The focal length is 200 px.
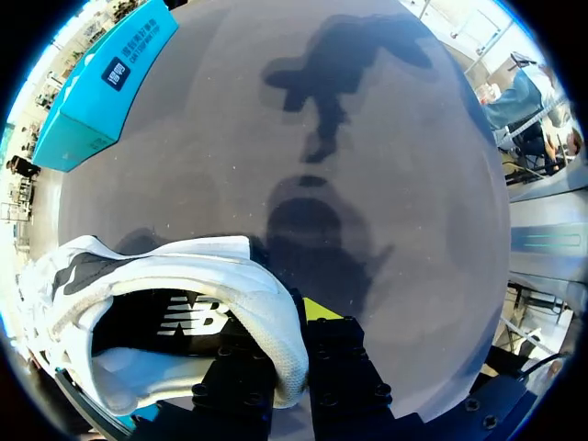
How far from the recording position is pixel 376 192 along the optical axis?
0.179 metres

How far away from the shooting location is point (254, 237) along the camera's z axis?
7.16 inches

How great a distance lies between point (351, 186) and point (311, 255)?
7.7cm

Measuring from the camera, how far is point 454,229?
17.3 cm

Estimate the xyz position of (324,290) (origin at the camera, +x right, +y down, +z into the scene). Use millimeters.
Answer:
(31, 63, 177)

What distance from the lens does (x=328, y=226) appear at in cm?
18.0

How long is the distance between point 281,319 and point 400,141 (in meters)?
0.213

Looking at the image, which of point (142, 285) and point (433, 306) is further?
point (433, 306)

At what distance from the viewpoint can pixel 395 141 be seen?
181 mm

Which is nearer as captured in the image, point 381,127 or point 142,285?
point 142,285

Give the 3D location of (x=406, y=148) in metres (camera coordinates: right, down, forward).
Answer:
(0.128, -0.086, 0.180)

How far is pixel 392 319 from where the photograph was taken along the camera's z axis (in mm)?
172

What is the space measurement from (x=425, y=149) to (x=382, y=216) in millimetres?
107

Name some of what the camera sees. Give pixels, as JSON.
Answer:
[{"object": "shoe", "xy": [175, 304]}]

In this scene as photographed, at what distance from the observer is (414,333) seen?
169mm

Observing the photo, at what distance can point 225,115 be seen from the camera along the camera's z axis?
0.624 ft

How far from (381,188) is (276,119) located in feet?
0.434
